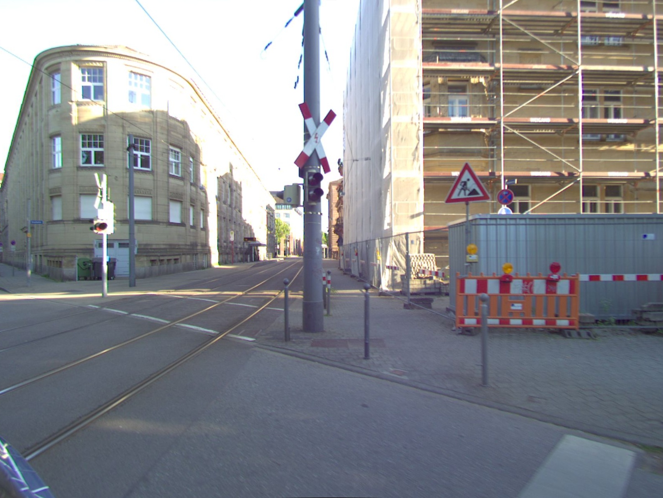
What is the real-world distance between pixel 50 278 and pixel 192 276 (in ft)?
29.4

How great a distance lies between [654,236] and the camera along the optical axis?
326 inches

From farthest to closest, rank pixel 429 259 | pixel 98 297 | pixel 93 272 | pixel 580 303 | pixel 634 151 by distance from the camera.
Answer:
pixel 93 272 → pixel 634 151 → pixel 98 297 → pixel 429 259 → pixel 580 303

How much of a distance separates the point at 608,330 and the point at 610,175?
10.4m

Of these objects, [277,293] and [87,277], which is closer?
[277,293]

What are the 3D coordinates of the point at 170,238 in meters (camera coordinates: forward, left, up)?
(32.22, 12.47, 0.84)

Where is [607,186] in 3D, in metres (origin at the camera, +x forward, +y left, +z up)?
(17.43, -11.71, 2.60)

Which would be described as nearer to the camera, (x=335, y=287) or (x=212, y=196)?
(x=335, y=287)

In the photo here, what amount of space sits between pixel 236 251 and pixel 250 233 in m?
14.1

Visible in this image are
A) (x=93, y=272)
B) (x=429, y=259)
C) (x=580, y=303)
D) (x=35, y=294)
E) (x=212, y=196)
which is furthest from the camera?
(x=212, y=196)

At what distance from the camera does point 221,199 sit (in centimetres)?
4783

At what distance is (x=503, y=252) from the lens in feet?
26.8

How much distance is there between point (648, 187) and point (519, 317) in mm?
14093

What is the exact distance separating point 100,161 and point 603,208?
3748cm

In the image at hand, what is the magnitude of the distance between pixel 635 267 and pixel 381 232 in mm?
9896

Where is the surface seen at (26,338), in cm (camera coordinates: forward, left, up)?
(763, 560, -160)

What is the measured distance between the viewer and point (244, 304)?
1283 cm

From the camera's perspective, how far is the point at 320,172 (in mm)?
7586

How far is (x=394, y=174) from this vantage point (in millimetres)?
15315

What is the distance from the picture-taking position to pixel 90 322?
949 centimetres

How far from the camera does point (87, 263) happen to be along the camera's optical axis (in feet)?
88.0

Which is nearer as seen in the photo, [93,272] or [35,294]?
[35,294]

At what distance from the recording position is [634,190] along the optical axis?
17.0 m
